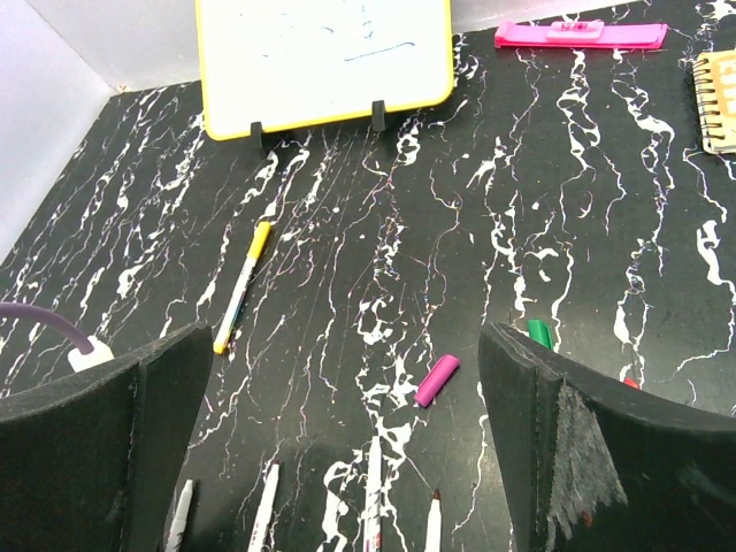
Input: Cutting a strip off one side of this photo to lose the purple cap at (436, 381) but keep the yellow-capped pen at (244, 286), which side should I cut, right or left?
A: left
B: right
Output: B
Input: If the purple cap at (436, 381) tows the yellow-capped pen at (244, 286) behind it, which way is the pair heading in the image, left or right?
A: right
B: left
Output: A
